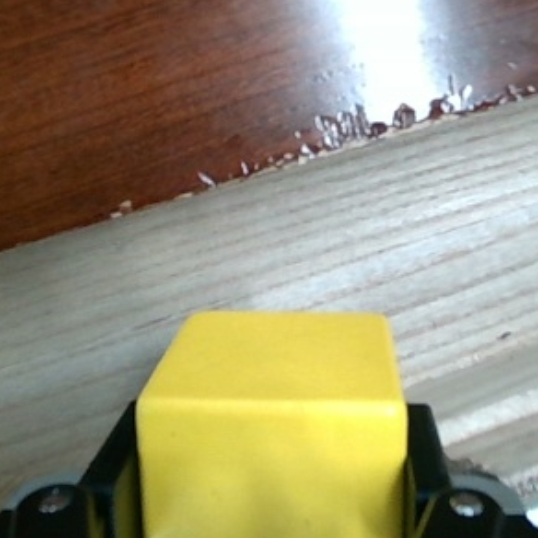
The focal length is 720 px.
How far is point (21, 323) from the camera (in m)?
0.258
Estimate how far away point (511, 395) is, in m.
0.249
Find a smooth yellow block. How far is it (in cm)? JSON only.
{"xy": [273, 467], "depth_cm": 12.9}
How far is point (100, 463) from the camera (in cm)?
12.9
